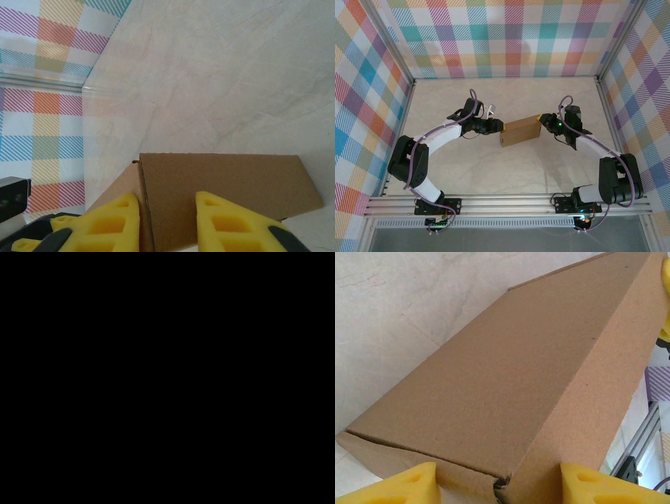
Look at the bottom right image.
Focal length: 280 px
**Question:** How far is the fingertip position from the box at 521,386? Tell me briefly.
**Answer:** From the fingertips, the distance to the box at 521,386 comes to 1.3 in.

